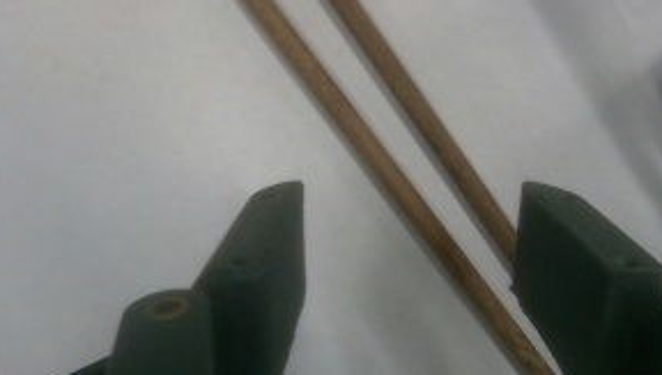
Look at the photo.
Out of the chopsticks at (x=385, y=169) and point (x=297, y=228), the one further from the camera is the chopsticks at (x=385, y=169).
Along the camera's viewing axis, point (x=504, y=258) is 13.5 cm out.
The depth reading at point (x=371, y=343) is 13.1 cm.
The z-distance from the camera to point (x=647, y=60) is 14.7 cm.
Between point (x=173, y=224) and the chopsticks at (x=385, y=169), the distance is 5.9 cm.
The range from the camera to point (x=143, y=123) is 14.1 cm.
